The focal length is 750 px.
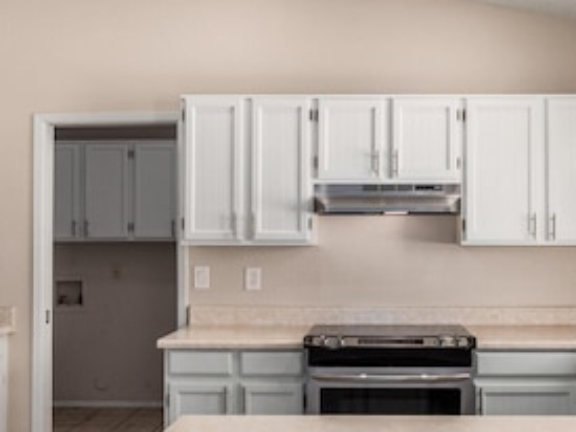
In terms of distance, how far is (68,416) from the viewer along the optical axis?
6.12m

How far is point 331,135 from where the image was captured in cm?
381

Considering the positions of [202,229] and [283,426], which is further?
[202,229]

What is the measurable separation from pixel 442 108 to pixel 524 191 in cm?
59

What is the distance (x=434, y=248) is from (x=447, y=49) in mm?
1095

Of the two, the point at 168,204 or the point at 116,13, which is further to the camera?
the point at 168,204

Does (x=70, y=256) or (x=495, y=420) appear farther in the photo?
(x=70, y=256)

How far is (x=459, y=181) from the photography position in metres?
3.70

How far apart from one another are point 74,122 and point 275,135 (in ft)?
3.94

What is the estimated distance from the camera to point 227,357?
3.64 m

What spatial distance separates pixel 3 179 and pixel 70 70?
698 mm

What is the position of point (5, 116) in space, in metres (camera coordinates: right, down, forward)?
(-1.51, -0.54, 4.41)

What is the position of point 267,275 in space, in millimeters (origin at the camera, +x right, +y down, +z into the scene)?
(-102, 329, 4196)

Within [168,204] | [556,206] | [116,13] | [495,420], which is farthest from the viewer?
[168,204]

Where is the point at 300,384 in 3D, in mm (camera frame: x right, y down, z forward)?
(68, 796, 3566)

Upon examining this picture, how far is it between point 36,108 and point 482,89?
2.44 meters

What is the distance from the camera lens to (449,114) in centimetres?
373

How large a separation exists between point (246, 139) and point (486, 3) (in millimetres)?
1502

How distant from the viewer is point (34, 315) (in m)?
4.35

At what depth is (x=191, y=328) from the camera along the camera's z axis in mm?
4156

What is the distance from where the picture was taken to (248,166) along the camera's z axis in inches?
152

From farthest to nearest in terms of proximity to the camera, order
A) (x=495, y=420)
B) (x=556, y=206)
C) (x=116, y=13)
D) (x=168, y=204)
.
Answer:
(x=168, y=204) > (x=116, y=13) > (x=556, y=206) > (x=495, y=420)

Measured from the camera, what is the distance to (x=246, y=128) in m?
3.86
